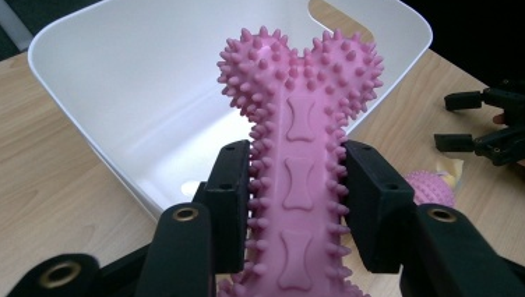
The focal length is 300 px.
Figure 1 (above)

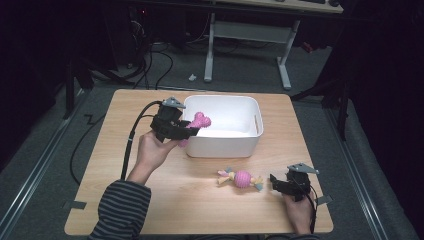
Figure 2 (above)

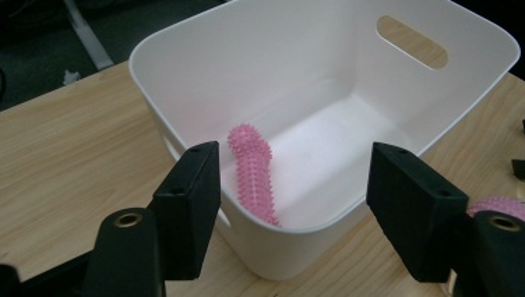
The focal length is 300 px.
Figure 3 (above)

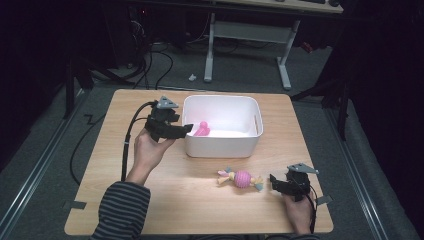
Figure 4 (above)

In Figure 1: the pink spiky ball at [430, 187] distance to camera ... 275 millimetres
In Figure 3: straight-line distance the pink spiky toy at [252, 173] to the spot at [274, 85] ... 127 millimetres
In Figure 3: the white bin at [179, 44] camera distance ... 231 millimetres
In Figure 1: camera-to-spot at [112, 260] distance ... 259 millimetres
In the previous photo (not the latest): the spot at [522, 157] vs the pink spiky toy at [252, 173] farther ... the spot at [522, 157]
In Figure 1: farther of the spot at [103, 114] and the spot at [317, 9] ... the spot at [317, 9]
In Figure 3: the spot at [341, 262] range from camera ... 277 millimetres
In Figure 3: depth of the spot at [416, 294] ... 263 millimetres
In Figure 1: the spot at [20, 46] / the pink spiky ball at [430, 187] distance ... 1477 millimetres
